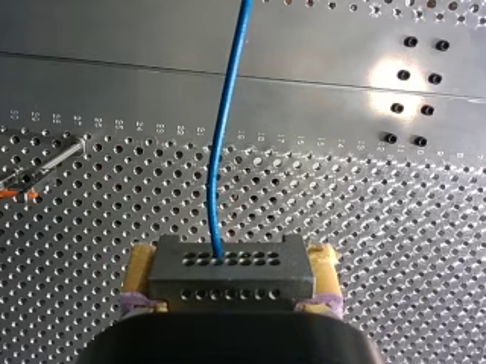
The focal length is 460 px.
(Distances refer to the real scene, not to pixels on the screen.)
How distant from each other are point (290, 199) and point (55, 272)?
26.4 centimetres

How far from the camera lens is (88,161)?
0.451 metres

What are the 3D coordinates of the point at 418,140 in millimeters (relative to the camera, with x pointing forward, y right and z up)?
(460, 173, 41)

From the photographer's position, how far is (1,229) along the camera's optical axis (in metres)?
0.470

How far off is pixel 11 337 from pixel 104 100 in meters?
0.291

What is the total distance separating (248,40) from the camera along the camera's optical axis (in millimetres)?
426

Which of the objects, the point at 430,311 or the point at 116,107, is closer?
the point at 116,107

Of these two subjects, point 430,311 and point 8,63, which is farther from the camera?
point 430,311

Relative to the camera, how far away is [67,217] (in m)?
0.467

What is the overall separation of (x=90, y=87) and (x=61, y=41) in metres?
0.046

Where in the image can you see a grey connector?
(229, 269)

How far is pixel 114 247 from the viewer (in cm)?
47.9

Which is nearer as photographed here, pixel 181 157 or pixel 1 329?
pixel 181 157

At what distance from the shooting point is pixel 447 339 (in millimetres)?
529

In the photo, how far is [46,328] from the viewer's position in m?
0.502

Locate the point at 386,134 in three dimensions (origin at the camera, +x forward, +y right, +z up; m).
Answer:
(0.458, 0.141, 0.047)

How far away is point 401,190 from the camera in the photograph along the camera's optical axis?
0.476 m

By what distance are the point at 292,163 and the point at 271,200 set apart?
0.154ft
